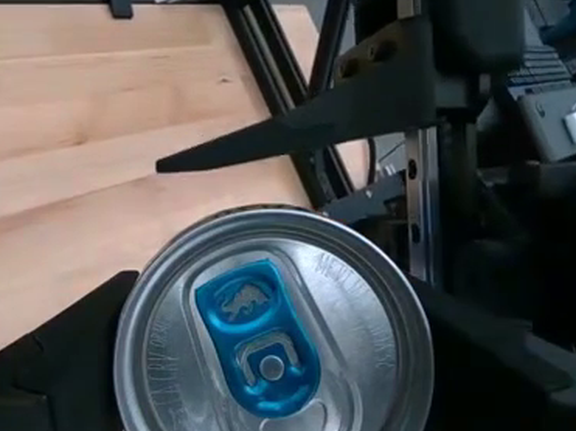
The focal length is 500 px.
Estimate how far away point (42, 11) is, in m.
0.494
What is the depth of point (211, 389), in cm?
7.9
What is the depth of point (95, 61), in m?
0.514
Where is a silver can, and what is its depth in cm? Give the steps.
Position in the image: (275, 344)
Edges: (117, 343), (430, 343)
Size in the image = 430 - 117 = 313 px
Physical size ~ 5.0 cm
Depth = focal length * physical size / size in the image = 500 * 5.0 / 313 = 8.0 cm
